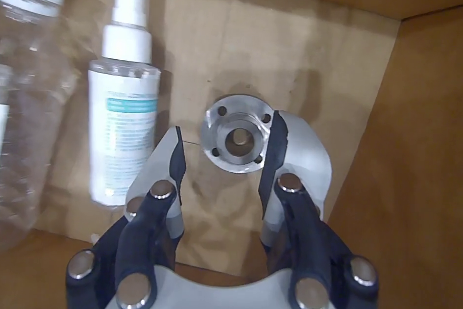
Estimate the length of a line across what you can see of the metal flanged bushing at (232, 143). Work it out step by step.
Actual span ≈ 5.4 cm
Edges: (228, 170), (242, 95)
Span in the image = √((242 − 228)² + (170 − 95)²) = 76 px
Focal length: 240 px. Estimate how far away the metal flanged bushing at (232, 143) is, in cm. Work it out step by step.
Distance from the camera = focal length × actual span / span in the image = 240 × 5.4 / 76 = 17.1 cm
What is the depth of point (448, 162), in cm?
9.5
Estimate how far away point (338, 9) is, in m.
0.14
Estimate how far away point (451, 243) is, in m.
0.08
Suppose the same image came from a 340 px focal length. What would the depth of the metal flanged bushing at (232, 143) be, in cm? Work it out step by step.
Distance from the camera = focal length × actual span / span in the image = 340 × 5.4 / 76 = 24.2 cm
